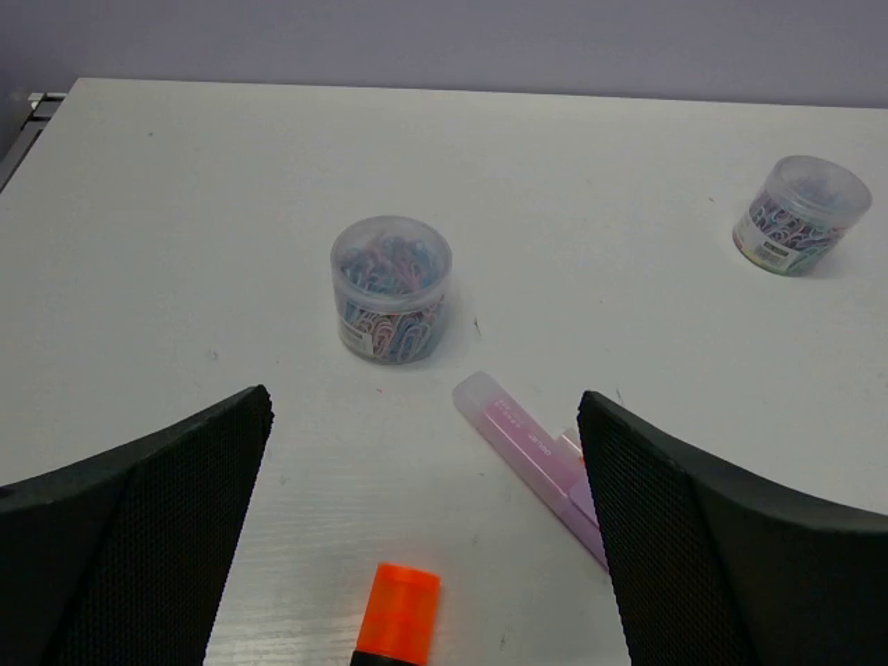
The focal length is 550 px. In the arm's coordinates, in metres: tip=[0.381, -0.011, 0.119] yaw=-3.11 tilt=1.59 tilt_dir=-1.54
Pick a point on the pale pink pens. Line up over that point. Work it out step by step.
Pale pink pens: pixel (534, 465)
Spot straight below the gripper: (410, 540)
Offset right in the picture ≈ 0.055 m
Offset up in the picture ≈ 0.032 m
Picture right, in the arm's axes = (cos(yaw), sin(yaw)) = (cos(-3.11), sin(-3.11)) = (-1.000, -0.032)
Picture up, in the arm's axes = (-sin(yaw), cos(yaw)) = (0.032, -1.000)
Move = offset right · picture right + offset up · picture up = 0.055 · (-1.000, -0.032) + 0.032 · (0.032, -1.000) = (-0.054, -0.034) m
Target = tip + move = (0.381, -0.011) + (-0.054, -0.034) = (0.327, -0.045) m
Distance to move = √((-0.054)² + (-0.034)²) = 0.064 m
Lined up already (within 0.02 m)? 0.064 ≥ 0.02, so no
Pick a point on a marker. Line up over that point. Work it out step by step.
Marker: pixel (401, 611)
Spot straight below the gripper: (410, 540)
Offset right in the picture ≈ -0.002 m
Offset up in the picture ≈ -0.032 m
Picture right, in the arm's axes = (cos(yaw), sin(yaw)) = (cos(-3.11), sin(-3.11)) = (-1.000, -0.032)
Picture up, in the arm's axes = (-sin(yaw), cos(yaw)) = (0.032, -1.000)
Move = offset right · picture right + offset up · picture up = -0.002 · (-1.000, -0.032) + (-0.032) · (0.032, -1.000) = (0.001, 0.032) m
Target = tip + move = (0.381, -0.011) + (0.001, 0.032) = (0.382, 0.021) m
Distance to move = √(0.001² + 0.032²) = 0.032 m
Lined up already (within 0.02 m)? 0.032 ≥ 0.02, so no
